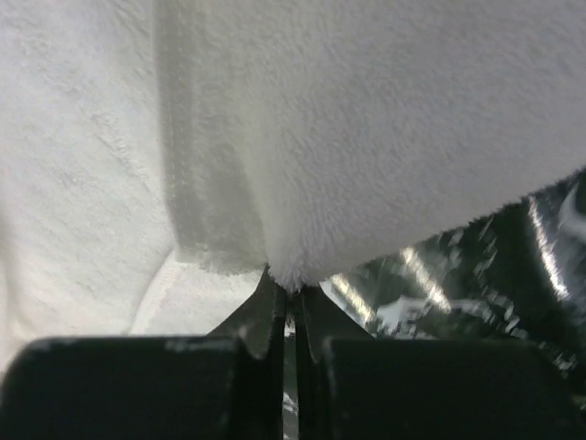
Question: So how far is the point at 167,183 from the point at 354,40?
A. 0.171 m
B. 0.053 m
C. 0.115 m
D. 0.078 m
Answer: D. 0.078 m

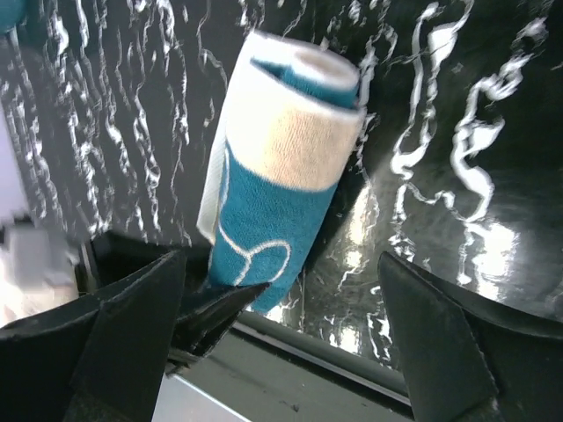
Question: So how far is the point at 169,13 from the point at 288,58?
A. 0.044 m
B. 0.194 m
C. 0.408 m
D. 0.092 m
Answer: B. 0.194 m

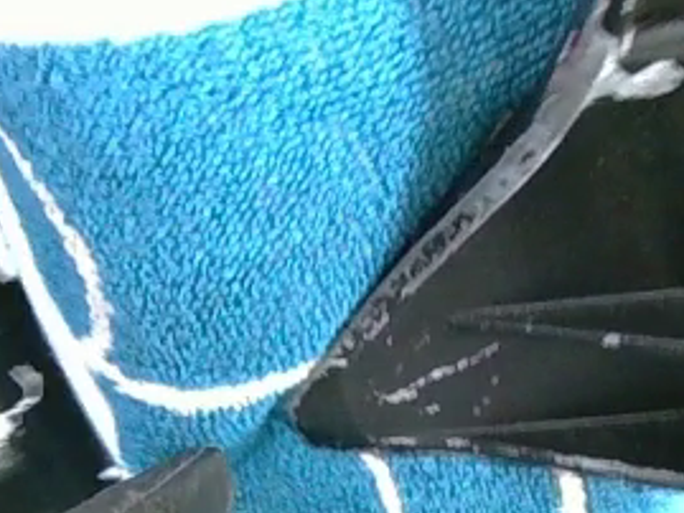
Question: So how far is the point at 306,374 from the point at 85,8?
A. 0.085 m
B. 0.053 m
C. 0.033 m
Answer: B. 0.053 m

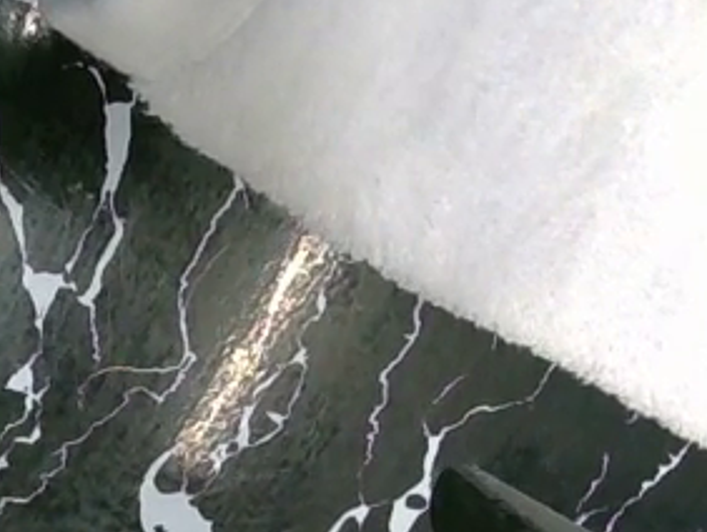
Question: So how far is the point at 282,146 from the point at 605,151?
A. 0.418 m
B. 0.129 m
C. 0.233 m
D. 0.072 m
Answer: D. 0.072 m

